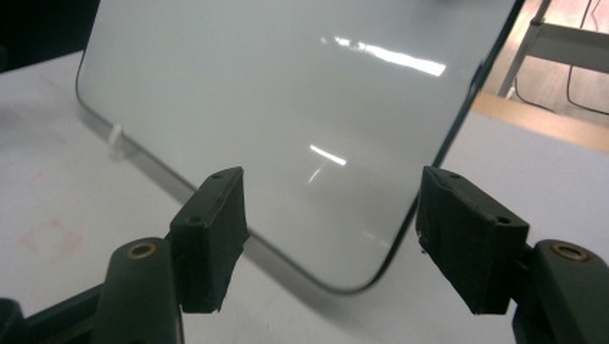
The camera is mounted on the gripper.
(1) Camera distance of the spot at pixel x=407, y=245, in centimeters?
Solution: 24 cm
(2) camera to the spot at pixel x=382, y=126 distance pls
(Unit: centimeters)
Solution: 18 cm
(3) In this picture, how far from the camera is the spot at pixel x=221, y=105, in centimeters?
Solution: 24 cm
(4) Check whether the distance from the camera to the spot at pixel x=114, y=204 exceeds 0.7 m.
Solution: no
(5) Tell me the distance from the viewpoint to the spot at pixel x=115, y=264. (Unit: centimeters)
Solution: 6 cm
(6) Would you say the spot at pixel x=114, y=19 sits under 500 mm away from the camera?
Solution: yes
